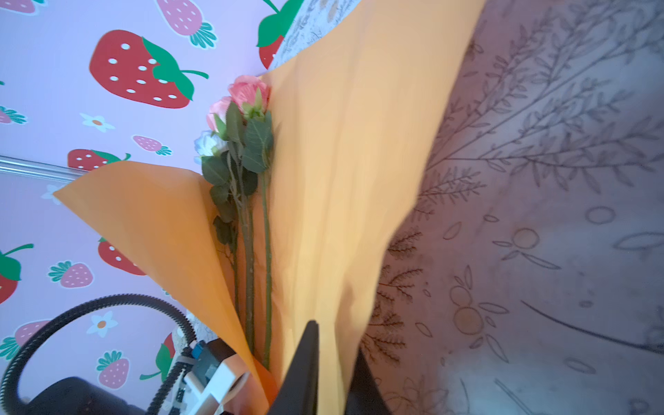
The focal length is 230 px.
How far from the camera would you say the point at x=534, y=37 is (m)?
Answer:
The point at x=534, y=37 sits about 0.104 metres away.
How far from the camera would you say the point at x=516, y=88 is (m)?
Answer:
The point at x=516, y=88 sits about 0.107 metres away.
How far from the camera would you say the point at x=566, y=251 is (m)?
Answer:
The point at x=566, y=251 sits about 0.086 metres away.
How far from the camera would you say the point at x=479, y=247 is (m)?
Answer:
The point at x=479, y=247 sits about 0.109 metres away.
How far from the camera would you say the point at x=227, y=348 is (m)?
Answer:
The point at x=227, y=348 sits about 0.234 metres away.
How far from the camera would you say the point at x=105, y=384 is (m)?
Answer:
The point at x=105, y=384 sits about 0.642 metres away.
